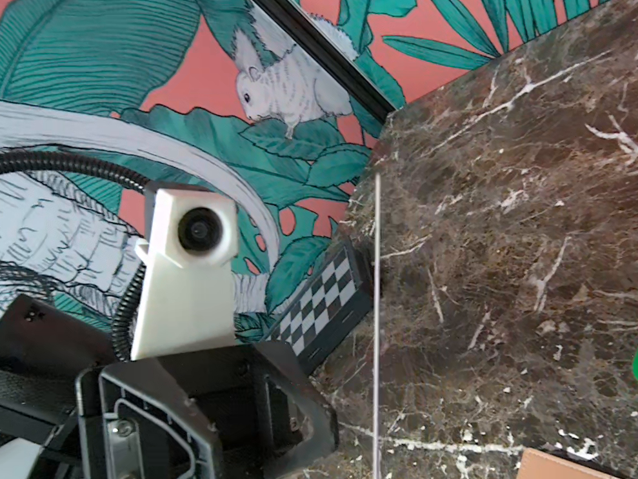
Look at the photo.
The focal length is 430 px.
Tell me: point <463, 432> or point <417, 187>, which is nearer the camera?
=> Point <463, 432>.
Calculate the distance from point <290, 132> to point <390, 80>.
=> Approximately 206 millimetres.
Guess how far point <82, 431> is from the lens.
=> Approximately 197 millimetres.
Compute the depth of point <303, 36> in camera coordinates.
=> Approximately 843 millimetres.
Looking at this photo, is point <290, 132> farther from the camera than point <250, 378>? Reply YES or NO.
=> YES.
